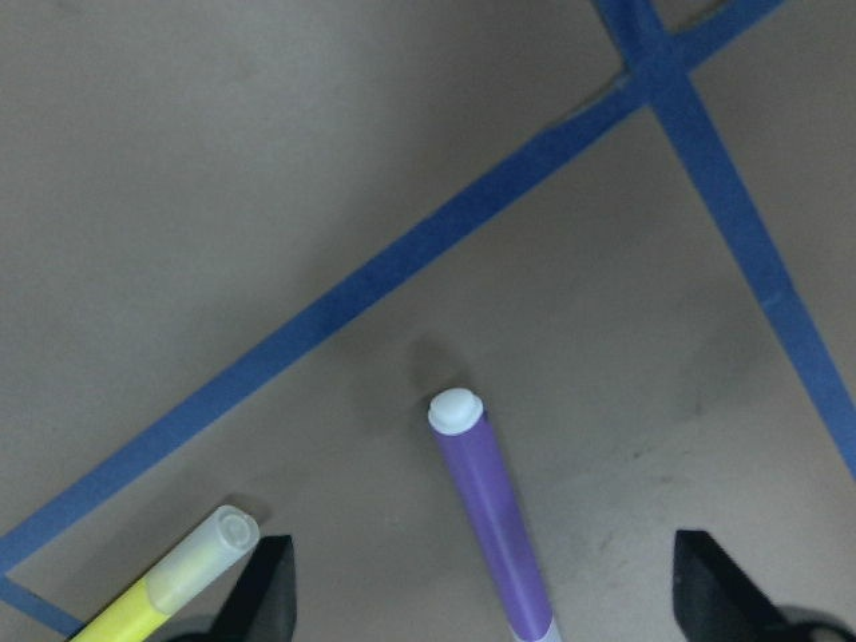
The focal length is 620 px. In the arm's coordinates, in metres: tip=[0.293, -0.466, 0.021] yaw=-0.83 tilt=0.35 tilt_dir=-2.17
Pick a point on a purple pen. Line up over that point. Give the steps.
Purple pen: pixel (456, 415)
Spot straight below the gripper: (469, 495)
Error right in the image ≈ -0.003 m
Error up in the image ≈ 0.029 m
Image right, in the arm's axes = (cos(yaw), sin(yaw)) = (cos(-0.83), sin(-0.83)) = (0.675, -0.738)
Image up, in the arm's axes = (-sin(yaw), cos(yaw)) = (0.738, 0.675)
Move = error right * image right + error up * image up = -0.003 * (0.675, -0.738) + 0.029 * (0.738, 0.675) = (0.019, 0.022) m
New position = tip + move = (0.293, -0.466) + (0.019, 0.022) = (0.312, -0.444) m
Length of the move = sqrt(0.019^2 + 0.022^2) = 0.029 m
Lined up before moving (within 0.02 m)? 0.029 >= 0.02, so no
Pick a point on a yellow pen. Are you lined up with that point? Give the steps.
Yellow pen: pixel (224, 538)
Spot straight below the gripper: (469, 495)
Error right in the image ≈ -0.070 m
Error up in the image ≈ -0.008 m
Image right, in the arm's axes = (cos(yaw), sin(yaw)) = (cos(-0.83), sin(-0.83)) = (0.675, -0.738)
Image up, in the arm's axes = (-sin(yaw), cos(yaw)) = (0.738, 0.675)
Move = error right * image right + error up * image up = -0.070 * (0.675, -0.738) + (-0.008) * (0.738, 0.675) = (-0.053, 0.046) m
New position = tip + move = (0.293, -0.466) + (-0.053, 0.046) = (0.240, -0.420) m
Length of the move = sqrt((-0.053)^2 + 0.046^2) = 0.070 m
Lined up (within 0.02 m)? 0.070 >= 0.02, so no
